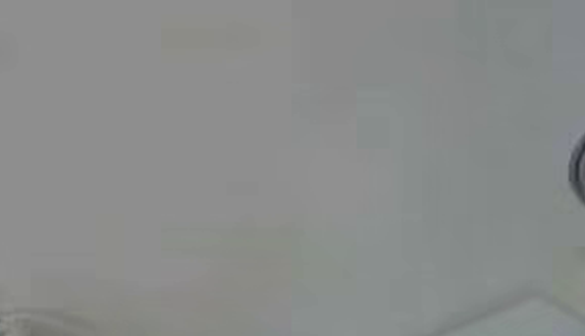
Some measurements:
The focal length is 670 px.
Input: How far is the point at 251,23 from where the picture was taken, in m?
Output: 0.643 m.
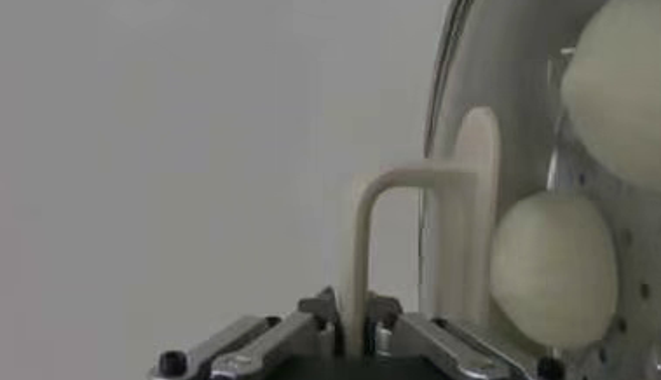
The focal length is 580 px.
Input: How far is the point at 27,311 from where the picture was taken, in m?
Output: 0.495 m.
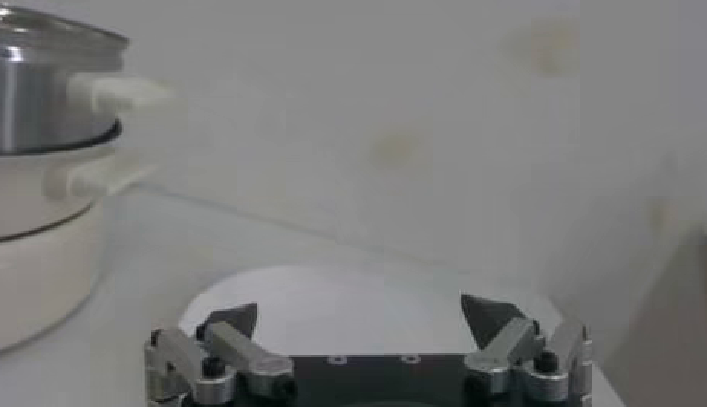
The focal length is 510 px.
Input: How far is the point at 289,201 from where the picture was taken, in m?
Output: 0.707 m.
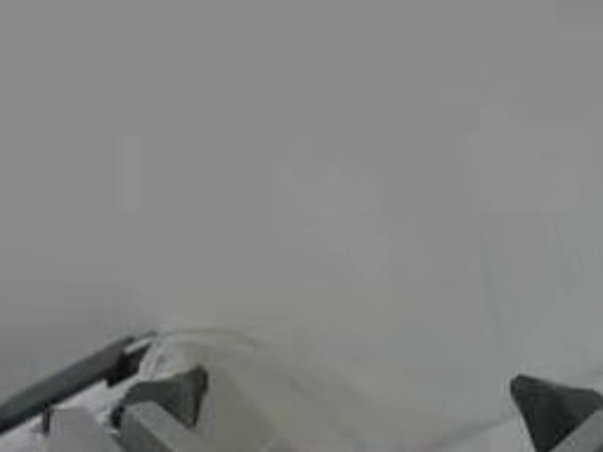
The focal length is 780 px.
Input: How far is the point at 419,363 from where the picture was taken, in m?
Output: 0.721 m.
